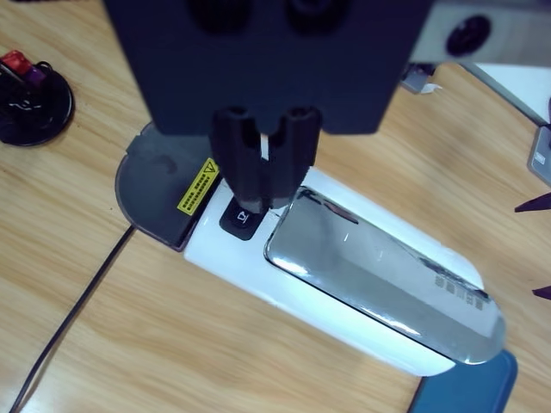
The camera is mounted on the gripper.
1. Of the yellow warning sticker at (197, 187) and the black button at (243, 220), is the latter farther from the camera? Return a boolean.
False
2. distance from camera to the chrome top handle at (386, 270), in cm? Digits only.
15.4
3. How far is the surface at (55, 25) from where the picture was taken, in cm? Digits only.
34.5
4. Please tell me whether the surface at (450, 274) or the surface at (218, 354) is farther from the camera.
surface at (218, 354)
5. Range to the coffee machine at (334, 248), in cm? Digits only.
15.0
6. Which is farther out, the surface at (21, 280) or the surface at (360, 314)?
surface at (21, 280)
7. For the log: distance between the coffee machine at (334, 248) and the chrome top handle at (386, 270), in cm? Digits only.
3.5
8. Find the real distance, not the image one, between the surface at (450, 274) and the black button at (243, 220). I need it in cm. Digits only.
14.0
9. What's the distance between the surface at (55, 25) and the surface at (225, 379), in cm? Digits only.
53.9
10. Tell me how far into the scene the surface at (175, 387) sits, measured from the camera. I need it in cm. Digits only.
32.4
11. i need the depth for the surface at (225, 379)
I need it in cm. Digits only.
33.6
